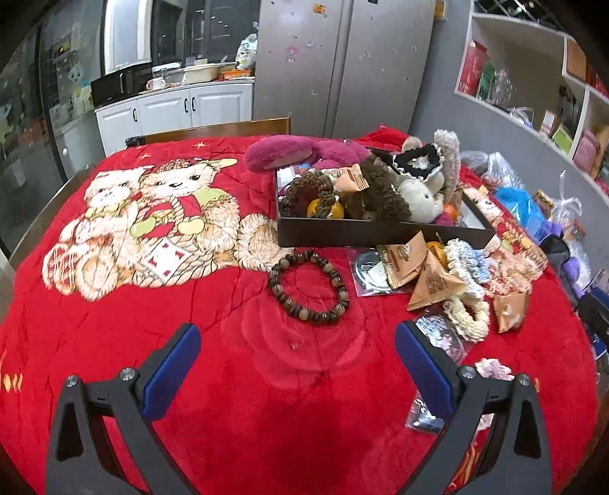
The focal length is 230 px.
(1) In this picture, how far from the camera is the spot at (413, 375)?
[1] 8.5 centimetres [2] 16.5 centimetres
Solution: [1] 8.5 centimetres
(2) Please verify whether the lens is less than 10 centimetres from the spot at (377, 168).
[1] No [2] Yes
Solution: [1] No
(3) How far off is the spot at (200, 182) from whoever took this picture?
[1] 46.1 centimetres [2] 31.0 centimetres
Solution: [2] 31.0 centimetres
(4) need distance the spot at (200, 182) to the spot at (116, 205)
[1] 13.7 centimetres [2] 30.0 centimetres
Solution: [1] 13.7 centimetres
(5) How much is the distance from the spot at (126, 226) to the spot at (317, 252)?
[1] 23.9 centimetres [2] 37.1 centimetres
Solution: [1] 23.9 centimetres
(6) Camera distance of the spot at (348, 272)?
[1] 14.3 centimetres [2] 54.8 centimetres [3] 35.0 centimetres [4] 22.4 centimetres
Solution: [4] 22.4 centimetres
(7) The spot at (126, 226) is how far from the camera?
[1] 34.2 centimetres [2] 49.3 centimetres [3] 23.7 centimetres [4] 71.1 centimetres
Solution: [3] 23.7 centimetres
